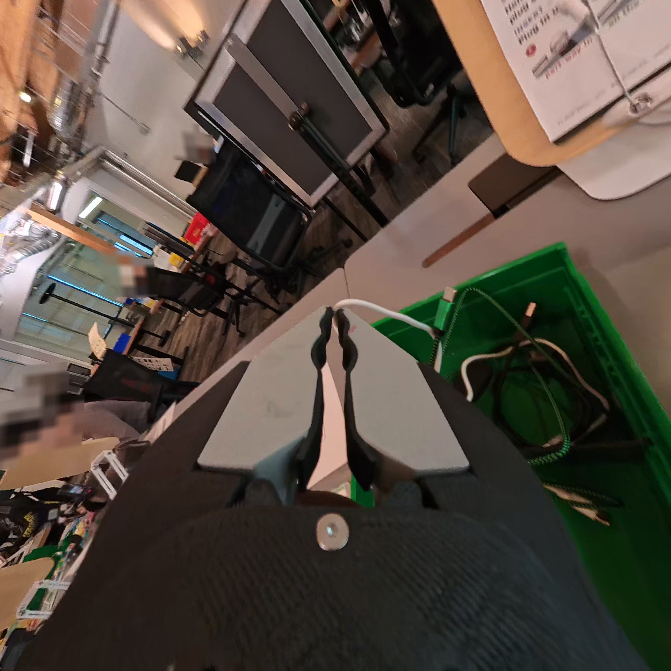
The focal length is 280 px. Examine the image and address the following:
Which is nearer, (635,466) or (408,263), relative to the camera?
(635,466)

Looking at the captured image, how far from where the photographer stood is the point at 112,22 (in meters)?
4.336

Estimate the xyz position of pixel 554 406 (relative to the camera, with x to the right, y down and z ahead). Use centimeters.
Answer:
(18.0, 5.8, 23.1)

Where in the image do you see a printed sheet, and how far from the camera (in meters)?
[581, 54], 0.210 meters

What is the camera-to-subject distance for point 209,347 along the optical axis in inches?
140.66

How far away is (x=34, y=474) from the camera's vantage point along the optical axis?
2.947 ft

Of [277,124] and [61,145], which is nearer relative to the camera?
[277,124]

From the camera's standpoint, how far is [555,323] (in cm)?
28.5

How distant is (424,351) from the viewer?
0.356 meters

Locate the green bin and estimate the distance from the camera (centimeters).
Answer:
(632, 366), 16.2 centimeters

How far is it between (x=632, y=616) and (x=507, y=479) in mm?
252

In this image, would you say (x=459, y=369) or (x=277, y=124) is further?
(x=277, y=124)

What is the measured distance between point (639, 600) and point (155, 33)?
7.573m

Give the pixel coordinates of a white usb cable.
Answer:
[384, 313]

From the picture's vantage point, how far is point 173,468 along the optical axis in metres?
0.063

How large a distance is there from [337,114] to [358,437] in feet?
2.271

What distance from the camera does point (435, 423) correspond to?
74mm

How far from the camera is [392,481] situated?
67 millimetres

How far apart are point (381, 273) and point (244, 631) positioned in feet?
1.707

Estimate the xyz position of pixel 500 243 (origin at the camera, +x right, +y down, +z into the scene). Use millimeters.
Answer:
(220, -123, 375)
